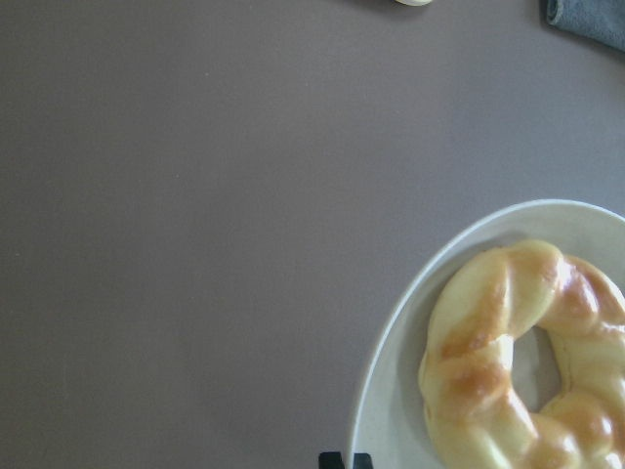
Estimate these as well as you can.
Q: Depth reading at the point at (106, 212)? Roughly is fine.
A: 24 centimetres
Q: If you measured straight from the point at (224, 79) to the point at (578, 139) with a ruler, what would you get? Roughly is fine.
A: 30 centimetres
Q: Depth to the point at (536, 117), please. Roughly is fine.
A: 36 centimetres
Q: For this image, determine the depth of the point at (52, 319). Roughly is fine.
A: 23 centimetres
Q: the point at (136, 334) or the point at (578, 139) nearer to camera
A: the point at (136, 334)
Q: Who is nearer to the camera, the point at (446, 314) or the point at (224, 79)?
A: the point at (446, 314)
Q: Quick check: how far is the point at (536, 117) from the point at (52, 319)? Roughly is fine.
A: 37 centimetres
